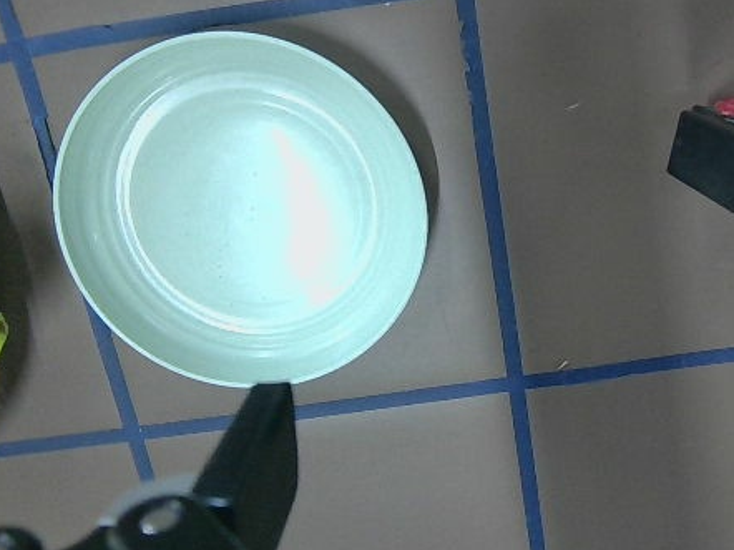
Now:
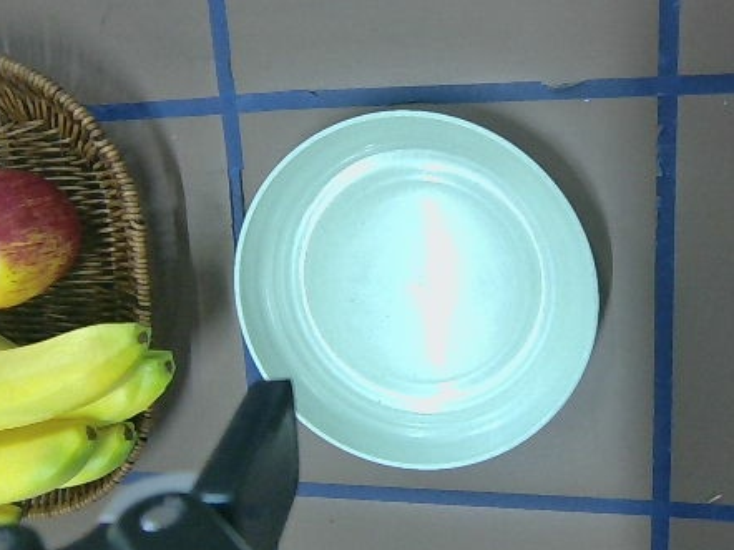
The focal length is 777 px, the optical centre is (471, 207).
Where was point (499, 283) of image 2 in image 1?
[329, 195]
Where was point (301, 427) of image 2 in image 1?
[159, 368]
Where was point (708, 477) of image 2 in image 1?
[552, 347]
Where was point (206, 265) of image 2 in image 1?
[27, 222]
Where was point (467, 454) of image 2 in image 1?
[324, 364]
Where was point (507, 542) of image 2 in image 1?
[379, 441]
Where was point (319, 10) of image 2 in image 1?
out of view
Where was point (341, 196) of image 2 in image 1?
[155, 131]
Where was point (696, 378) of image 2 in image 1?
[529, 257]
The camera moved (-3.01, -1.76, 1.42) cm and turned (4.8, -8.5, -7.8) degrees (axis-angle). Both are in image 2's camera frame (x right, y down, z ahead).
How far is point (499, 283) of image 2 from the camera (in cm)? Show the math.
Match in image 1: (329, 195)
Lens distortion: small
Without the rotation = (329, 195) rotated by (-4.8, 8.5, 7.8) degrees = (444, 249)
Disparity in x = 444 - 499 = -55 px
Pixels from centre = 444 - 471 = -27 px
Depth = (focal length * move right - pixels from centre * move ahead) / disparity = (777 * (-3.01) - (-27) * 1.42) / (-55) = (-2338.77 - (-38.34)) / (-55) = -2300.43 / (-55) = 41.8 cm
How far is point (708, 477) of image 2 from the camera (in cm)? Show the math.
Match in image 1: (552, 347)
Lens distortion: small
Without the rotation = (552, 347) rotated by (-4.8, 8.5, 7.8) degrees = (648, 438)
Disparity in x = 648 - 708 = -60 px
Pixels from centre = 648 - 471 = 177 px
Depth = (focal length * move right - pixels from centre * move ahead) / disparity = (777 * (-3.01) - 177 * 1.42) / (-60) = (-2338.77 - 251.34) / (-60) = -2590.11 / (-60) = 43.2 cm
